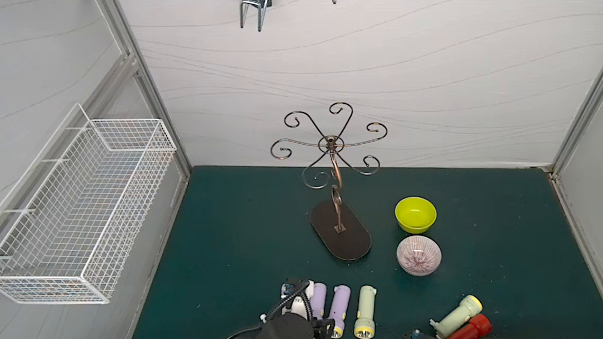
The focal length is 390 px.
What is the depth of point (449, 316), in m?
0.899
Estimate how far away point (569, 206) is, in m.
1.207
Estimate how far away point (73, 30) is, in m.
0.783
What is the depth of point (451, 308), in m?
0.927
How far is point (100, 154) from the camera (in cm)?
80.5
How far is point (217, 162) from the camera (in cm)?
122.4
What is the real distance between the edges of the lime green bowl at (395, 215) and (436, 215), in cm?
11.5
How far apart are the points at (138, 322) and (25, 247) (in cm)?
36.5
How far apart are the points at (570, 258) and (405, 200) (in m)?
0.474
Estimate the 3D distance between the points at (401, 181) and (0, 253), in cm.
94.2
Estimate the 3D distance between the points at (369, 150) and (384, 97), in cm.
29.0
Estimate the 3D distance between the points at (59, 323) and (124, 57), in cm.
61.4
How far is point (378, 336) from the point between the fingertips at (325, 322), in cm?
17.9
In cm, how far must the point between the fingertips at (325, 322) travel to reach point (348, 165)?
31.7
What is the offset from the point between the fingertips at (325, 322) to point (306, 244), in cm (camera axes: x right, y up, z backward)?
-7.9, 12.0, -31.6
